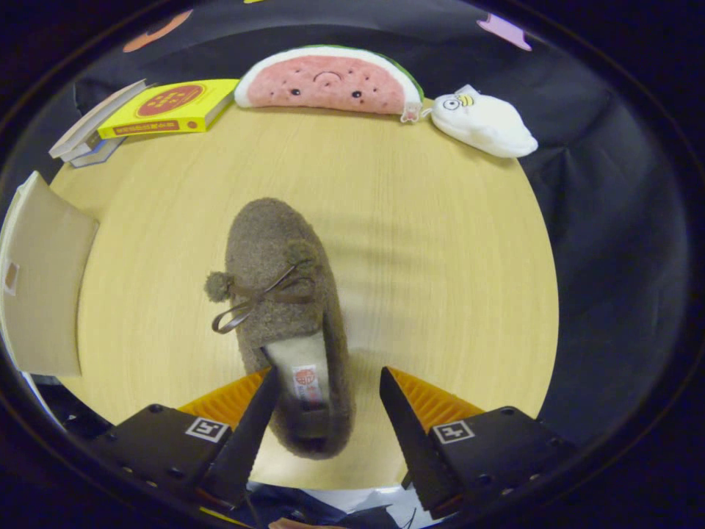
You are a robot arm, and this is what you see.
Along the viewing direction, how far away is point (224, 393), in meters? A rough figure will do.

0.09 meters

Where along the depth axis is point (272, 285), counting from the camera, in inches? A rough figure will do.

5 inches

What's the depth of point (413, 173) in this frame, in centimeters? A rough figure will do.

29 centimeters

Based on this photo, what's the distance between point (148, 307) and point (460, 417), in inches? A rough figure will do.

11 inches

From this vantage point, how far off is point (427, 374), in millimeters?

201 millimeters

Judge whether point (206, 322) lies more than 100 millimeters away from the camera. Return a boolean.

true

